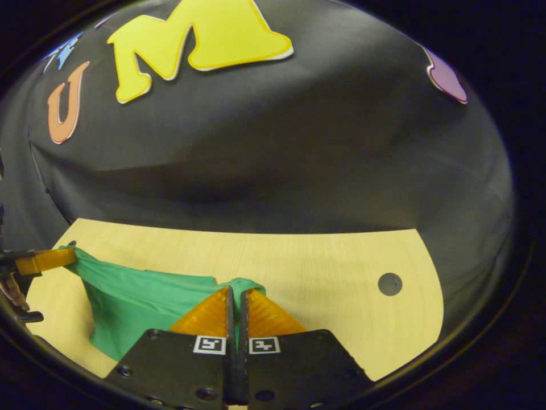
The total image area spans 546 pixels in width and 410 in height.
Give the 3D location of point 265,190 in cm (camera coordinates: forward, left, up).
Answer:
(35.3, 1.4, 3.2)

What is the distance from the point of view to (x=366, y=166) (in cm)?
28.6

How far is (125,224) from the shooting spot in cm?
49.9

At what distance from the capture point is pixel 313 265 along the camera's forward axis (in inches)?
12.37

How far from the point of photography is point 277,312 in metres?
0.098

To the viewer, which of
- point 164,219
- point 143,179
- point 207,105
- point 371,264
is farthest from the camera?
point 164,219

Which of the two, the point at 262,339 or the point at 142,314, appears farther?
the point at 142,314

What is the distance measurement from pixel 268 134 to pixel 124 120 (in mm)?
299

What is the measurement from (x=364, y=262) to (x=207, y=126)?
400 mm

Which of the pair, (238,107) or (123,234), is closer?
(238,107)

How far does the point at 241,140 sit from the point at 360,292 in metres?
0.356

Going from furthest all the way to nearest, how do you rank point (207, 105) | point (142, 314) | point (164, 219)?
point (164, 219)
point (207, 105)
point (142, 314)

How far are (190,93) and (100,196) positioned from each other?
20.61 inches

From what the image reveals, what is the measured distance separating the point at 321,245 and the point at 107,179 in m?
0.592

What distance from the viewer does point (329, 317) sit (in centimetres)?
22.4

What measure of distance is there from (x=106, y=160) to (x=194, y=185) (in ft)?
0.901

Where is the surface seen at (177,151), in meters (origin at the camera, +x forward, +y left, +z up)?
(0.296, 0.176, 0.117)

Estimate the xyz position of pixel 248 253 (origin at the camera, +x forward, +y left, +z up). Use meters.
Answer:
(0.341, 0.046, -0.106)

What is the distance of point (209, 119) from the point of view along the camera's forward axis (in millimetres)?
252

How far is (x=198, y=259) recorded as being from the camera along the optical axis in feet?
1.059

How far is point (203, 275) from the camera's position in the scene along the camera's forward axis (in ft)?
0.955

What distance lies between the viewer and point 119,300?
0.167 m

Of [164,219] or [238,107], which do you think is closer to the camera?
[238,107]
